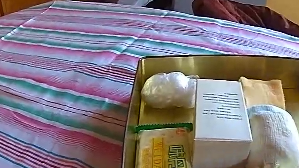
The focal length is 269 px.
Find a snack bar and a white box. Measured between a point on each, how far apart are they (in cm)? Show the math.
Snack bar: at (161, 167), depth: about 24.0 cm
White box: at (221, 128), depth: about 23.6 cm
Difference across the image: about 6.4 cm
Depth difference = 24.0 - 23.6 = 0.4 cm
Distance = sqrt(difference across the image^2 + depth difference^2) = sqrt(6.4^2 + 0.4^2) = 6.4 cm
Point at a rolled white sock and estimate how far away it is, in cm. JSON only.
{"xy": [274, 141], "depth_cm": 23.6}
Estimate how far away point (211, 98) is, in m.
0.27
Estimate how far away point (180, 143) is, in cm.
26.3
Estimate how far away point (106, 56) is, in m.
0.43
